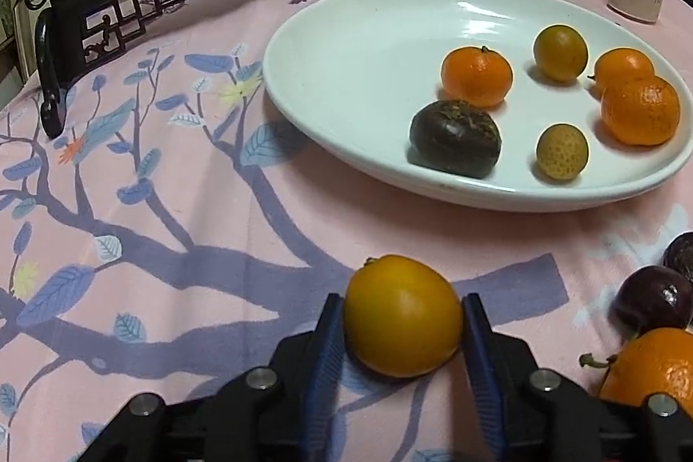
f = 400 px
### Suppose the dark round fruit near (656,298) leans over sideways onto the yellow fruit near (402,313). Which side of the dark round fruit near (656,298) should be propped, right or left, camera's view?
Left

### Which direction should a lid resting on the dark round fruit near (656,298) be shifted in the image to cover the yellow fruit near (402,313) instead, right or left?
Left

